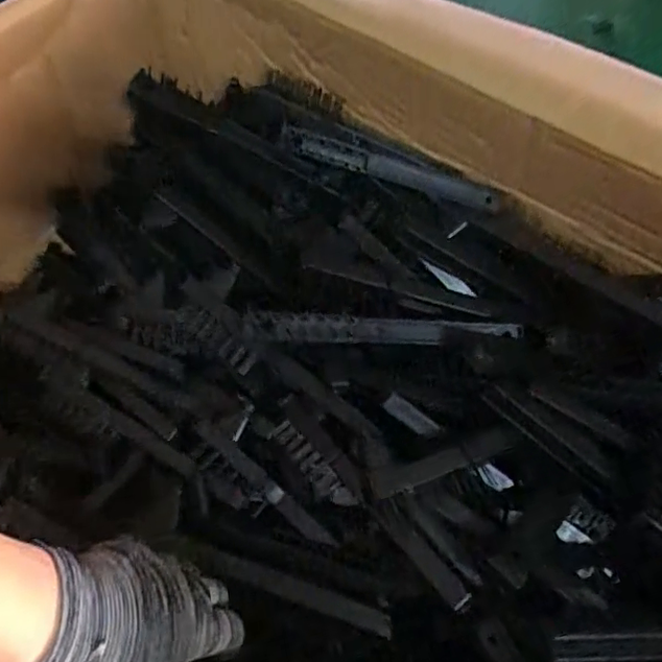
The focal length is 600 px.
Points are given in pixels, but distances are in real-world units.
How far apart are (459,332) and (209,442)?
0.19 meters

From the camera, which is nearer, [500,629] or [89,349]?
[500,629]

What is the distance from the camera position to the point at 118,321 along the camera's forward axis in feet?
1.51

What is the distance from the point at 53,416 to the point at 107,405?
42 mm

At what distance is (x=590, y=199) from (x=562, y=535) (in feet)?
0.69

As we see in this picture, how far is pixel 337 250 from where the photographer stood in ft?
1.38

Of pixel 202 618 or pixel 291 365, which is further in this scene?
pixel 291 365

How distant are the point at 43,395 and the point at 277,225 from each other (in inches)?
8.68

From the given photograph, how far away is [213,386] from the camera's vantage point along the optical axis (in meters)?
0.44

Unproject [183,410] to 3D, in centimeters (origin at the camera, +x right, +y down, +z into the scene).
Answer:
(-10.8, 5.9, 44.4)

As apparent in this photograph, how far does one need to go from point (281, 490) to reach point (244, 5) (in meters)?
0.35

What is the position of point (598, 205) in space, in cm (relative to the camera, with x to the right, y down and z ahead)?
(16.9, -8.0, 38.3)

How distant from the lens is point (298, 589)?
1.280 ft

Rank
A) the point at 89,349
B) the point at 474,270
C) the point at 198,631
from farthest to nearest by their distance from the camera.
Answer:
the point at 89,349
the point at 474,270
the point at 198,631

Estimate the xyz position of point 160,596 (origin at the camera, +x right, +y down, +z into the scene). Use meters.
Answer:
(-0.084, 0.132, 0.299)

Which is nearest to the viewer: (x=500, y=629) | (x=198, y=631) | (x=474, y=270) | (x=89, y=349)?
(x=198, y=631)

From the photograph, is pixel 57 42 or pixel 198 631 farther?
pixel 57 42

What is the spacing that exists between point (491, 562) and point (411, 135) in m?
0.29

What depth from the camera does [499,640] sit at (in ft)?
1.17

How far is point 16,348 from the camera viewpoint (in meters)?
0.46

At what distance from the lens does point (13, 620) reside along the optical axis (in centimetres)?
24.6

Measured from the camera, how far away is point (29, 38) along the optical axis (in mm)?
409

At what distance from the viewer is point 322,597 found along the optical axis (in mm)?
386
